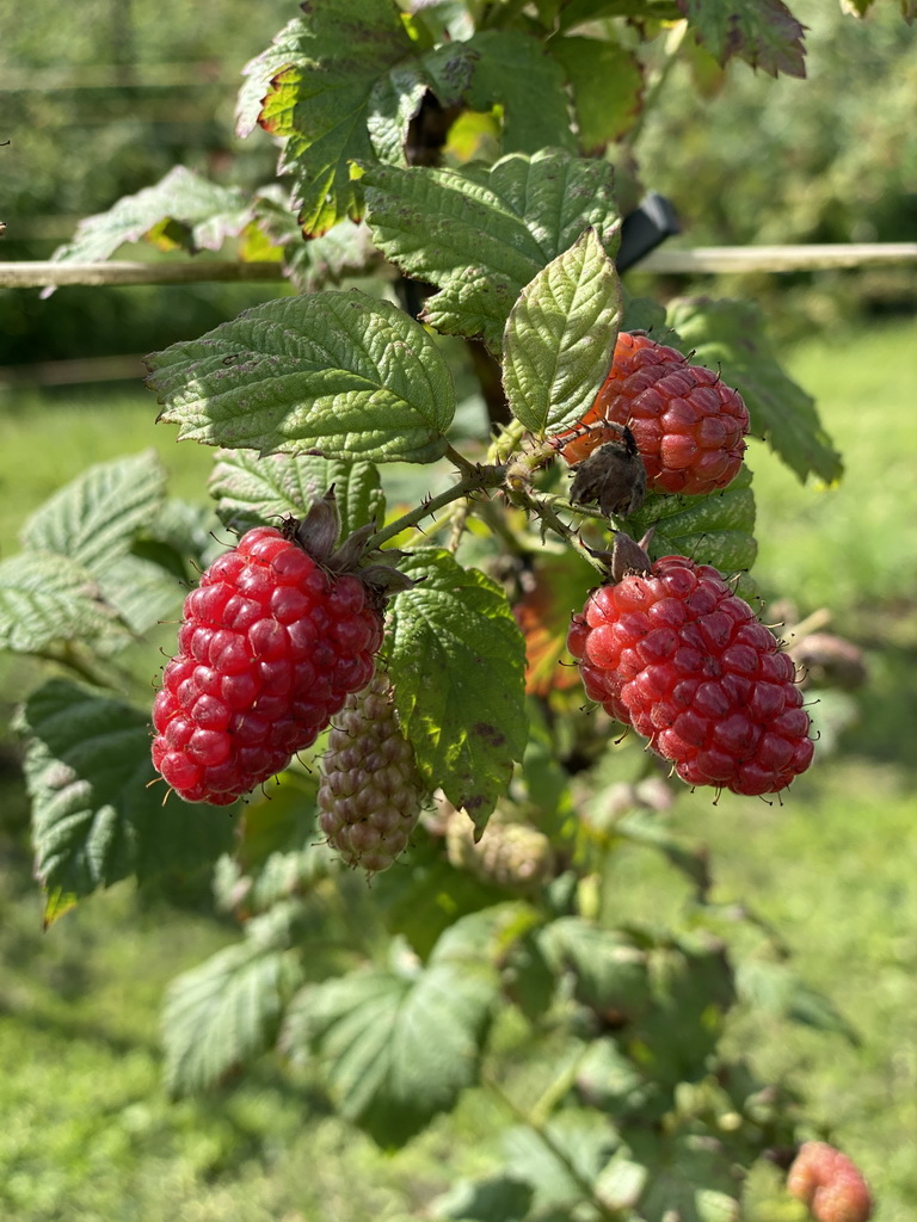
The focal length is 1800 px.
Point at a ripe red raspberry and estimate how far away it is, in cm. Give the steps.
Location: (263, 661)
Edges: (183, 796), (332, 510)
Apparent size = √((332 − 183)² + (796 − 510)²) = 322 px
Real size ≈ 3.9 cm
Distance from the camera = focal length × real size / apparent size = 1800 × 3.9 / 322 = 21.8 cm
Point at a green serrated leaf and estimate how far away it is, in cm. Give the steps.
Location: (312, 382)
Edges: (151, 376), (454, 389)
Apparent size = √((454 − 151)² + (389 − 376)²) = 303 px
Real size ≈ 3.8 cm
Distance from the camera = focal length × real size / apparent size = 1800 × 3.8 / 303 = 22.6 cm
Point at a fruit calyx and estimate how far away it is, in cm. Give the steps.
Location: (346, 549)
Edges: (290, 516), (407, 590)
Apparent size = √((407 − 290)² + (590 − 516)²) = 138 px
Real size ≈ 1.7 cm
Distance from the camera = focal length × real size / apparent size = 1800 × 1.7 / 138 = 22.2 cm
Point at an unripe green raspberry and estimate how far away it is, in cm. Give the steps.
Location: (369, 781)
Edges: (369, 869), (379, 673)
Apparent size = √((379 − 369)² + (869 − 673)²) = 196 px
Real size ≈ 2.6 cm
Distance from the camera = focal length × real size / apparent size = 1800 × 2.6 / 196 = 23.9 cm
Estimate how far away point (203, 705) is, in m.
0.215
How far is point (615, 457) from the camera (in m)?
0.218
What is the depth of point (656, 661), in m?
0.216
